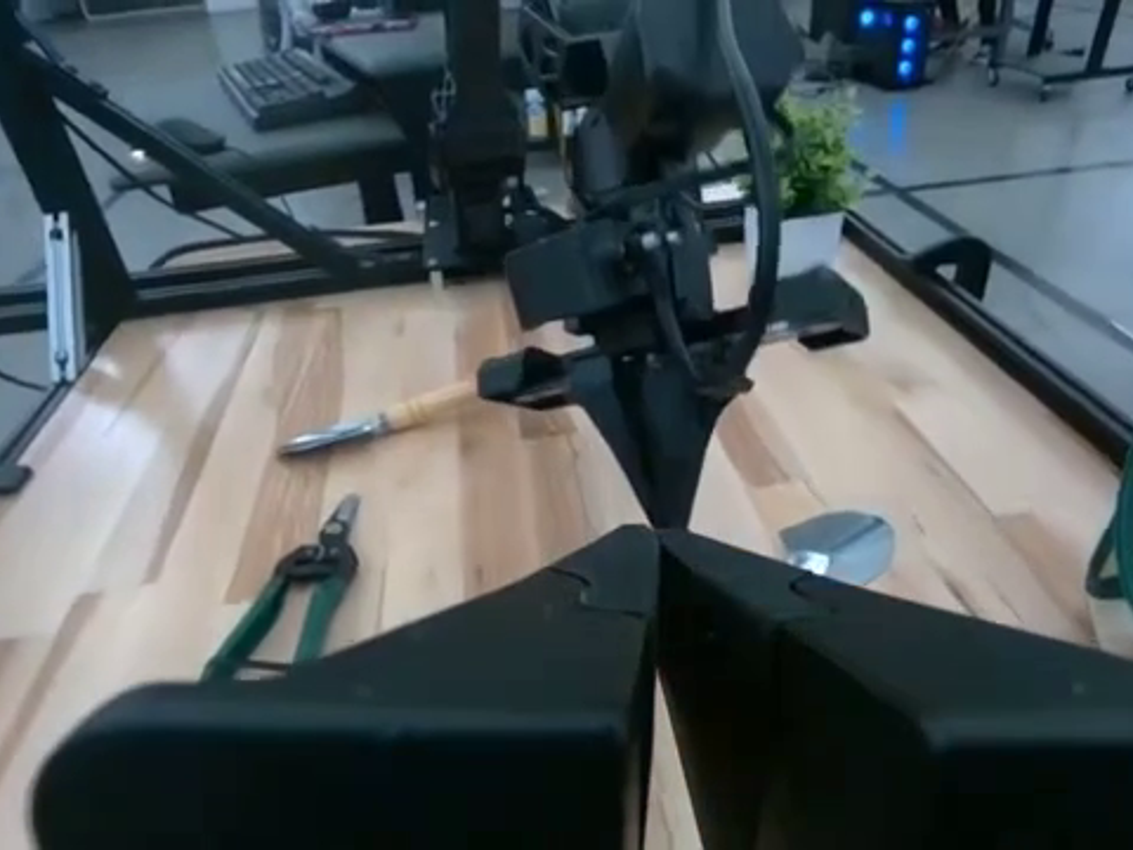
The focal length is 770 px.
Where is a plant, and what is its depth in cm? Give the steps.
Position in the image: (820, 178)
Edge pixels: (812, 101), (826, 212)
Apparent size = √((826 - 812)² + (212 - 101)²) = 112 px
Actual size ≈ 8.8 cm
Depth = focal length × actual size / apparent size = 770 × 8.8 / 112 = 60.5 cm
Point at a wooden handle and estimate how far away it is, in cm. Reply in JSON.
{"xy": [452, 397], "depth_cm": 55.9}
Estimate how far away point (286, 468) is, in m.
0.522
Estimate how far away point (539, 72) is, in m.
0.367
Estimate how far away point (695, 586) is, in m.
0.083
